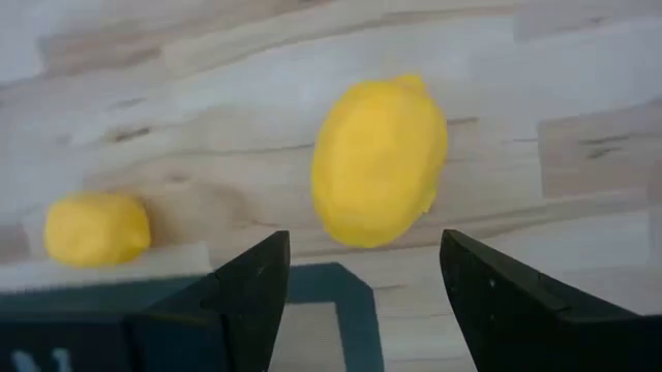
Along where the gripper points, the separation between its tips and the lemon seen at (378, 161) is 0.047 metres.
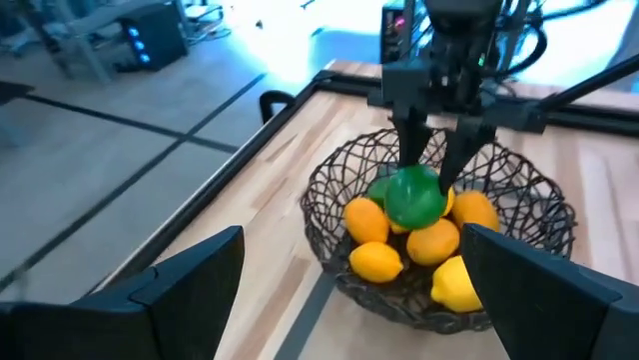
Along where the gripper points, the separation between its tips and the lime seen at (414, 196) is 0.224 metres.
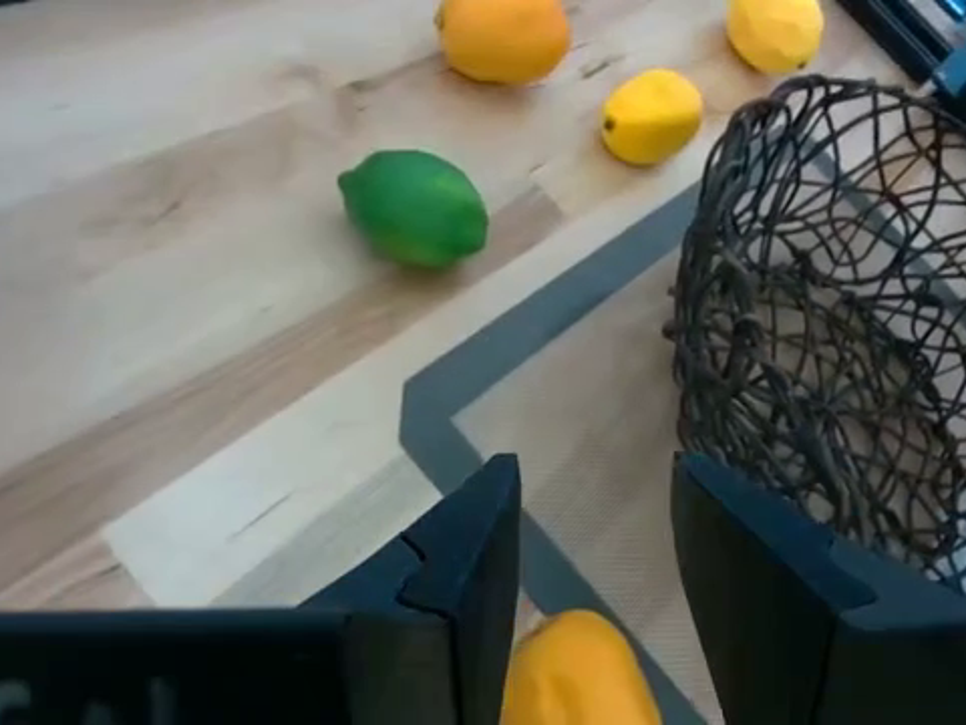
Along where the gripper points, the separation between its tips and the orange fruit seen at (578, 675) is 0.080 metres.
